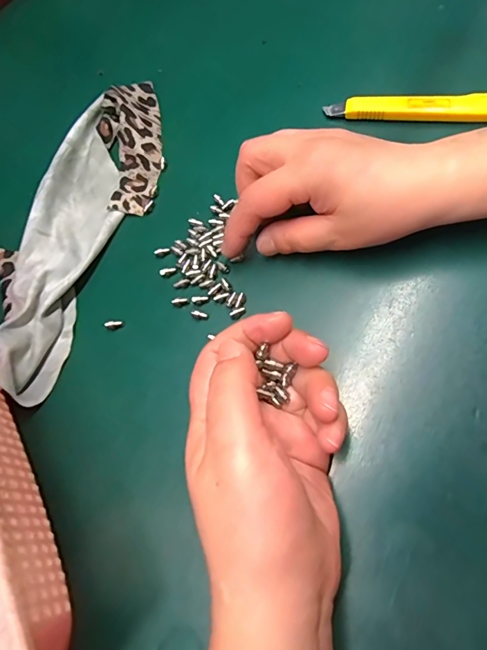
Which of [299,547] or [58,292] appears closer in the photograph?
[299,547]

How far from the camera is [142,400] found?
27.0 cm

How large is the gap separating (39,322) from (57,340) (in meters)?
0.017

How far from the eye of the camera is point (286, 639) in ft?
0.526

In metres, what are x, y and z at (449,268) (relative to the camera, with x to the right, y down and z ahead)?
(0.128, -0.036, 0.245)

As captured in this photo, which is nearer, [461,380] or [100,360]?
[461,380]

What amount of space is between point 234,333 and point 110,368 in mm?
100

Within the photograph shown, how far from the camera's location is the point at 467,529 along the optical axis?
0.205m

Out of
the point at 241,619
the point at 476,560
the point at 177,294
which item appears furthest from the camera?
the point at 177,294

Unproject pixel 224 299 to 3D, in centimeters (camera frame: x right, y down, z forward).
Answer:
(-0.9, -1.9, 27.3)

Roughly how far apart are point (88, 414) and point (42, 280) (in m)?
0.089

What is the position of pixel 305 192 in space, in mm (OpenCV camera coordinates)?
(35, -74, 224)

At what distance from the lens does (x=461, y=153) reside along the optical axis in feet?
0.687

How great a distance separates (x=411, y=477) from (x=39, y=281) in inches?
9.67

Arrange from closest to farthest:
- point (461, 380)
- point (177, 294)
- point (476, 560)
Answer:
point (476, 560) < point (461, 380) < point (177, 294)

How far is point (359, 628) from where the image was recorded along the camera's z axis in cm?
20.8

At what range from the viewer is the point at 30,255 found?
30.8 cm

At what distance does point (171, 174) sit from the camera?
316mm

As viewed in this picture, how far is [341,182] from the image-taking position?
21.6 cm

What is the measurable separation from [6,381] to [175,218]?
0.135 meters

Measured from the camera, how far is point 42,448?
267mm

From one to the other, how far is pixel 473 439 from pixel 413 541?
5.7 centimetres

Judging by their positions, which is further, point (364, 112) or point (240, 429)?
point (364, 112)
